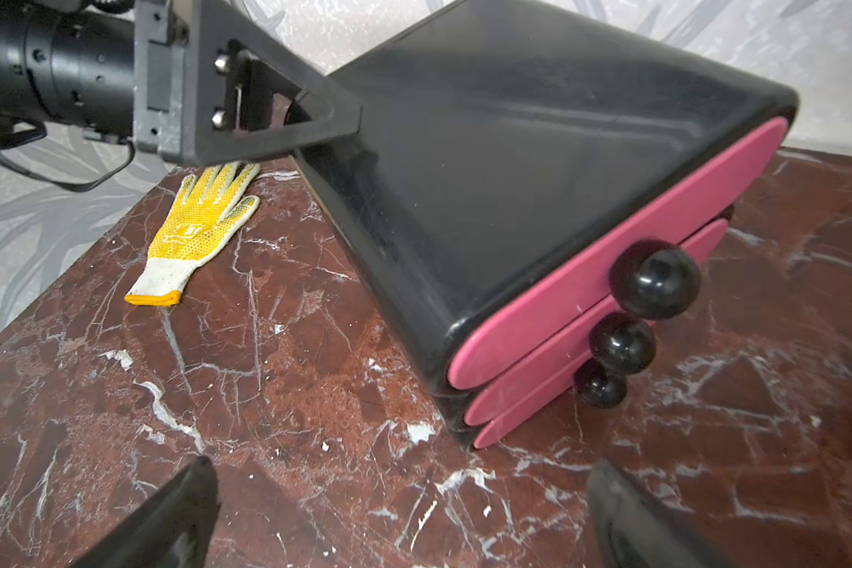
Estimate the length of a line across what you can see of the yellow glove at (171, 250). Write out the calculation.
Real size ≈ 21.3 cm
Opposite edges: (128, 302), (238, 172)
Size in the image = sqrt((238 - 128)^2 + (302 - 172)^2) = 170 px
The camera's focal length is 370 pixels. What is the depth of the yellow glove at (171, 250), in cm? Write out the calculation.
Distance from the camera = focal length * real size / size in the image = 370 * 21.3 / 170 = 46.4 cm
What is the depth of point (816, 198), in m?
0.31
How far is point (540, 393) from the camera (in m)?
0.21
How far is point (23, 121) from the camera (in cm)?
20.8
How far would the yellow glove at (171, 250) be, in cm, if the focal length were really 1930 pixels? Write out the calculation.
Distance from the camera = focal length * real size / size in the image = 1930 * 21.3 / 170 = 241.8 cm
